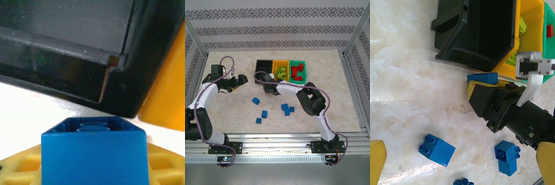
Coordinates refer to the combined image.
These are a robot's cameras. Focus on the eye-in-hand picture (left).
> Move the end effector until it points at the black open-top plastic bin at (59,60) — how far in each direction, sideways and vertical?
left 1.1 centimetres; up 5.3 centimetres
> I need the offset from my fingertips to the orange-yellow plastic bin at (180,86) along my own left/right, up/down and forward/back axes.
right 2.6 centimetres; up 5.0 centimetres; back 2.4 centimetres
> Estimate the distance between the camera and the black open-top plastic bin at (59,60).
around 6.1 centimetres
> Estimate the straight-line distance from the gripper tips to the blue studded plastic brick at (94,155).
around 4.6 centimetres
